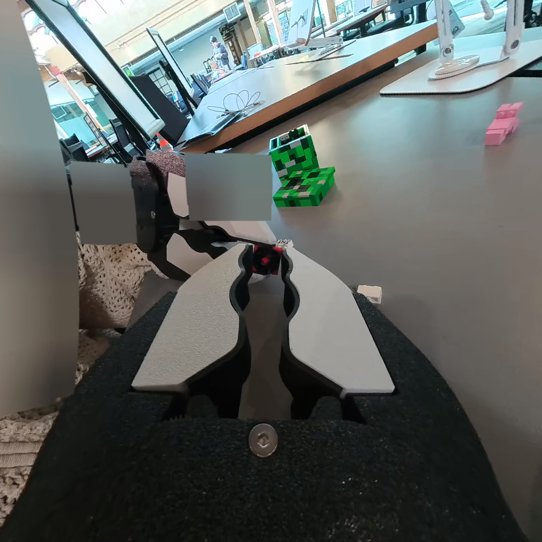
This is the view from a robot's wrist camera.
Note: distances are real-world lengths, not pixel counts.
How long would a straight line from the spot at (x=150, y=331) to the spot at (x=412, y=412) be? Roughly is fine. Tell me briefly.
Answer:
The distance is about 7 cm.
Distance from camera: which is greater, the spot at (x=410, y=394) or the spot at (x=297, y=58)? Tell me briefly.
Answer:
The spot at (x=297, y=58) lies farther out.
Which is closer to the camera if you compare the spot at (x=123, y=118) and the spot at (x=412, y=412)? Tell me briefly.
Answer:
I'd say the spot at (x=412, y=412).
In this photo, does the spot at (x=140, y=38) lie less than 400 cm from the point the shot was taken from? Return a boolean.
Answer:
false
